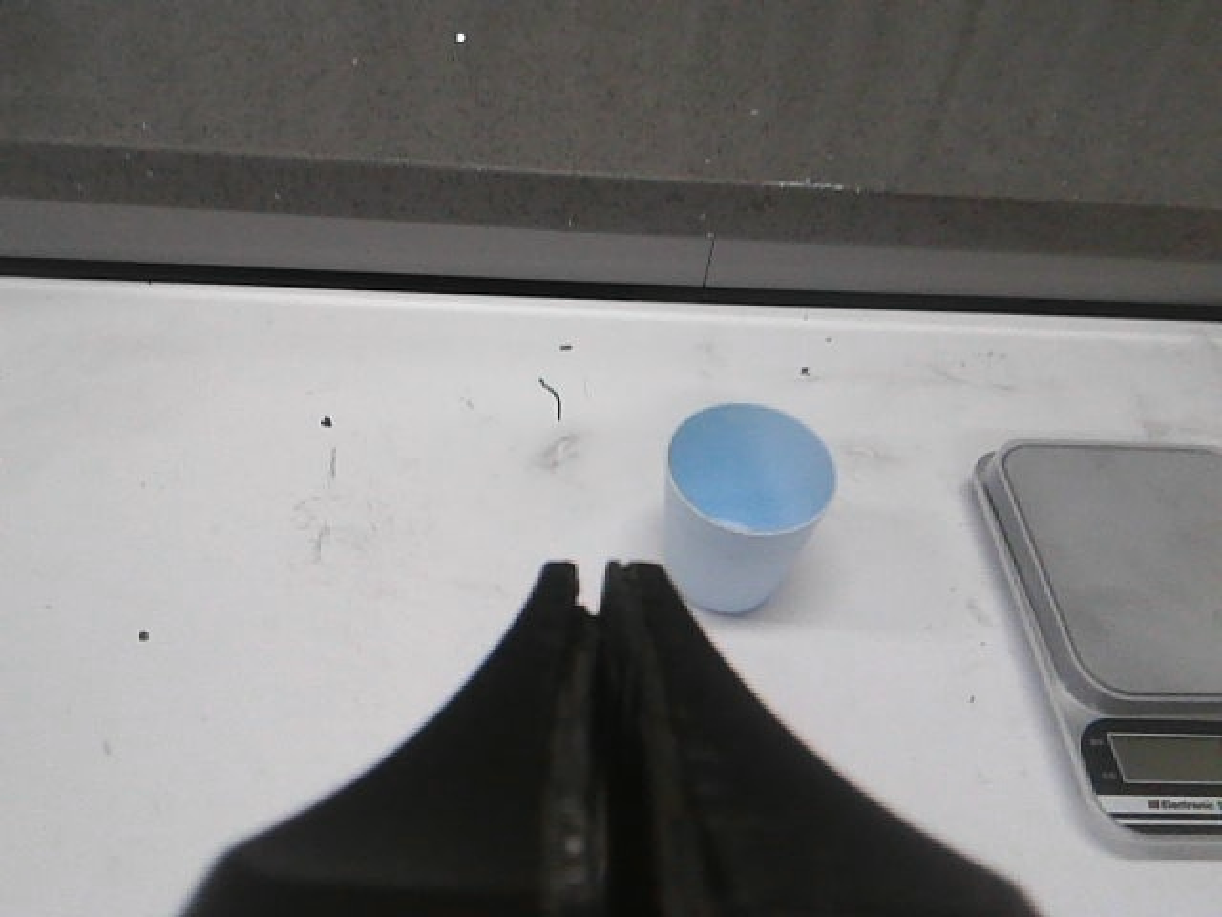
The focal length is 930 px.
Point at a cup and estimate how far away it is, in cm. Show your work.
Pixel: (749, 469)
Edges: (741, 611), (756, 405)
Size in pixels = sqrt((756 - 741)^2 + (611 - 405)^2) = 207 px
Actual size ≈ 9.8 cm
Distance from the camera = focal length * actual size / size in pixels = 930 * 9.8 / 207 = 44.0 cm
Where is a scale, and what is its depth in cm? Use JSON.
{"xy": [1104, 526], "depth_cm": 45.8}
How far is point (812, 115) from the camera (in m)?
0.591
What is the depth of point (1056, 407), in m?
0.567
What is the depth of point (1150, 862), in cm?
38.8
